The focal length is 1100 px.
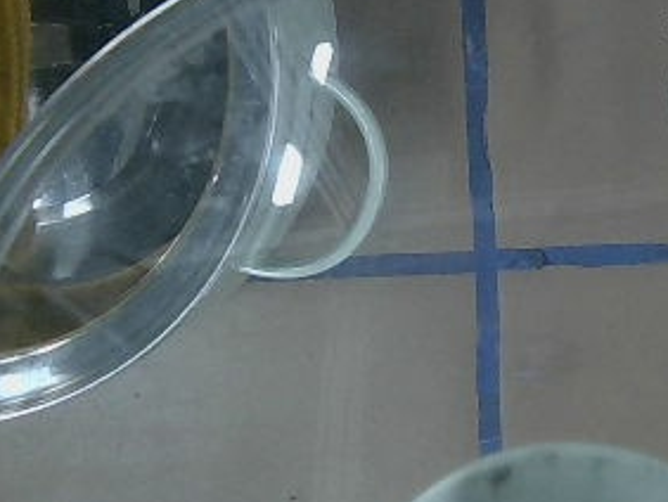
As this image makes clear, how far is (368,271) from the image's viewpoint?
48.4cm

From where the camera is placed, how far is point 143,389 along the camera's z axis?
0.502 metres

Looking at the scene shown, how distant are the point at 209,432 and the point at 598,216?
0.200 meters

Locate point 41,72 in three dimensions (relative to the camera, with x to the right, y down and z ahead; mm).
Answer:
(-112, -69, 450)

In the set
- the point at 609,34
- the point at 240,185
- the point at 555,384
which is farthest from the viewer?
the point at 555,384

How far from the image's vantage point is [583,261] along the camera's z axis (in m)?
0.471

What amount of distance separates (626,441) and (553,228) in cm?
10.4

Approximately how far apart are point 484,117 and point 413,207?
0.161ft

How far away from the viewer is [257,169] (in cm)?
33.0

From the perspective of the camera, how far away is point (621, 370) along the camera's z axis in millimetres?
478

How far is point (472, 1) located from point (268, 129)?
0.497ft

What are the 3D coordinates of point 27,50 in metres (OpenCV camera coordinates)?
(-0.116, -0.076, 0.447)

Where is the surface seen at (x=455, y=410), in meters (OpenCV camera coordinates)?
(0.054, 0.072, 0.490)

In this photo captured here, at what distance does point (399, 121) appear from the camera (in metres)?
0.458

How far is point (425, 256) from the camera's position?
0.479 m

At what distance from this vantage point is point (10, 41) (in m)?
0.441

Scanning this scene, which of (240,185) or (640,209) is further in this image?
(640,209)

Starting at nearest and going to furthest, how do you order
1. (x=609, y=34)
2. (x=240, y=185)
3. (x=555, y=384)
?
(x=240, y=185) → (x=609, y=34) → (x=555, y=384)

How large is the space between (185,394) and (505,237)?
0.159 meters

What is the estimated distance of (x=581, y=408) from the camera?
0.483m

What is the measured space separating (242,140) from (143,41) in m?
0.131

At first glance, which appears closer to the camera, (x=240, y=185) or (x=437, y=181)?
(x=240, y=185)
